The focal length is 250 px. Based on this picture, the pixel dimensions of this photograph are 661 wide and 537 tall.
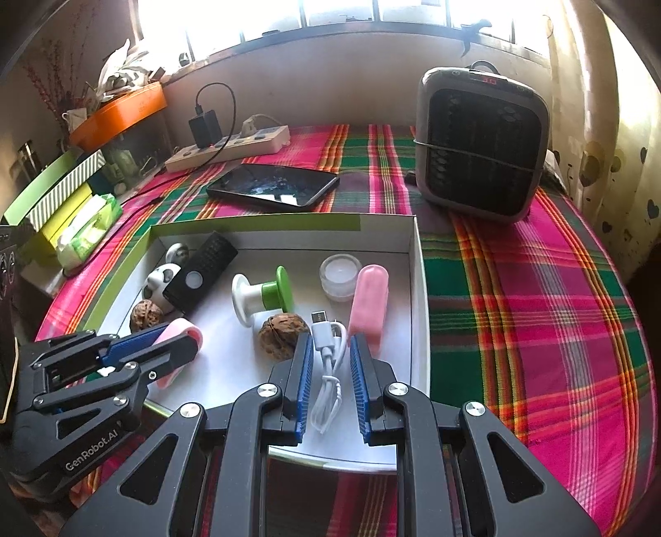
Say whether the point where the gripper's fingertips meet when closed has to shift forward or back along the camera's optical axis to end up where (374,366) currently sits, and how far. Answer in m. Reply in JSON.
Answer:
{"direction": "back", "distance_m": 0.036}

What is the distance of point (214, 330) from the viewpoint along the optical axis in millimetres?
160

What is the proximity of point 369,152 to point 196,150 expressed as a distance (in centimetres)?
32.6

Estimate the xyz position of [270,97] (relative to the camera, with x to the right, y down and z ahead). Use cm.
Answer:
(-12.2, -37.3, 42.3)

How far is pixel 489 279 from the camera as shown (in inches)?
6.35

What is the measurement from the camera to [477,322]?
0.464 feet

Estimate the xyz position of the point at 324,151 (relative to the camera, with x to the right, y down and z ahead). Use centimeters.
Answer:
(-0.7, -18.3, 34.1)

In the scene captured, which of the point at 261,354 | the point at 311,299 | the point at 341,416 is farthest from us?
the point at 311,299

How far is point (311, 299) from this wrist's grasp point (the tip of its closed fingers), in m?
0.046

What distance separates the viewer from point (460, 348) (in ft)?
0.437

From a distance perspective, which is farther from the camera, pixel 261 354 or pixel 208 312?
pixel 208 312

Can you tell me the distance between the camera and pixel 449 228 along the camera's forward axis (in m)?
0.201

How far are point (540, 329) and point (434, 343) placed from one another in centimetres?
8.4

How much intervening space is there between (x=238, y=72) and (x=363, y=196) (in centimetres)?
43.9

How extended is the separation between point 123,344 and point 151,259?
0.122m

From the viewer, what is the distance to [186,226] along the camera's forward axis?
7.78 inches

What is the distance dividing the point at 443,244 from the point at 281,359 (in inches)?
5.90

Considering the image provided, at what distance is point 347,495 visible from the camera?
0.090 metres

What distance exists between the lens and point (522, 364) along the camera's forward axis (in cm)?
11.7

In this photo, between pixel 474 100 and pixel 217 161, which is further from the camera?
pixel 217 161

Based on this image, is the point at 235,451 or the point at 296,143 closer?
the point at 235,451

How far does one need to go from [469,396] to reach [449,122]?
0.628ft

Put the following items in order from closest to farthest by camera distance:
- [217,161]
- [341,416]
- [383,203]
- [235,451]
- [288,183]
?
[235,451] < [341,416] < [383,203] < [288,183] < [217,161]

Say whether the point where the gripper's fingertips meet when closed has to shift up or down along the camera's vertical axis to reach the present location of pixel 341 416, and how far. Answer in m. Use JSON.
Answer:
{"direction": "down", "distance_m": 0.035}

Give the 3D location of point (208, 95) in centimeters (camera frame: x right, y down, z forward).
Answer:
(-27.2, -41.2, 42.0)

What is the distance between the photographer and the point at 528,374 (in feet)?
0.367

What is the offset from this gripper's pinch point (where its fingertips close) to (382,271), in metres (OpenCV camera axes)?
(0.029, -0.040, 0.014)
